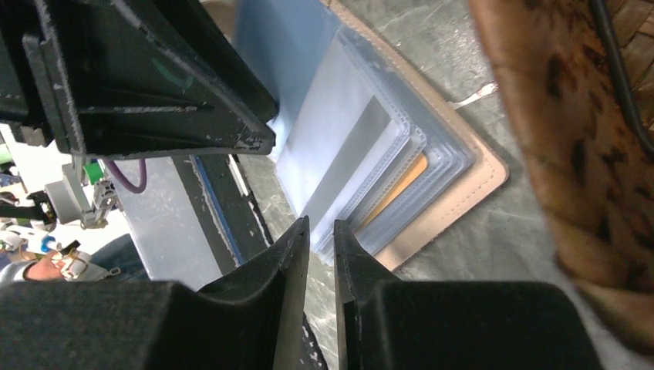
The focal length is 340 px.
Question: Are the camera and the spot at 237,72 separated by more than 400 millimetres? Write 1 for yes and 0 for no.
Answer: 0

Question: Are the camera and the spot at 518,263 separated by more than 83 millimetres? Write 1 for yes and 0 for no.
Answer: 1

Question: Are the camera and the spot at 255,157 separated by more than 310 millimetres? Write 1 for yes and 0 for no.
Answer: 0

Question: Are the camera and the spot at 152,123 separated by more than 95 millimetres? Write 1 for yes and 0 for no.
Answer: 1

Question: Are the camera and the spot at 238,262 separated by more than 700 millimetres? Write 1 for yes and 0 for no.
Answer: 0

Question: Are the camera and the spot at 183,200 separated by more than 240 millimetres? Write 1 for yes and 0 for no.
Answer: 1

